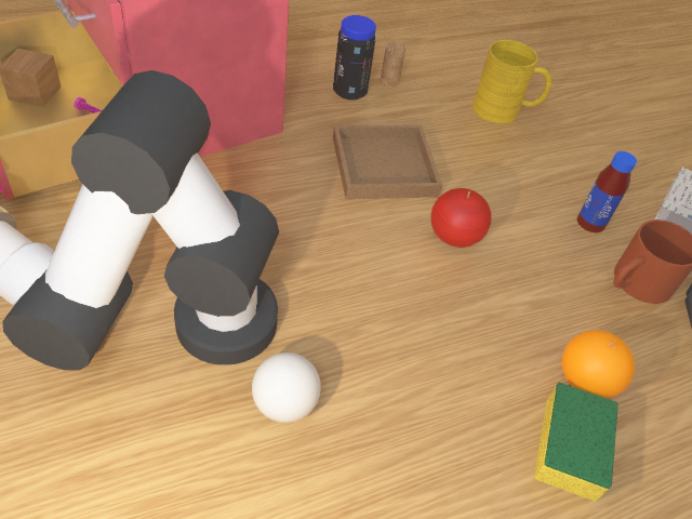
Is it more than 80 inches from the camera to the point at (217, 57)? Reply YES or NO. NO
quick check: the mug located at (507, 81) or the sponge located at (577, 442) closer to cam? the sponge
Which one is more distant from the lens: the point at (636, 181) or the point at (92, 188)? the point at (636, 181)
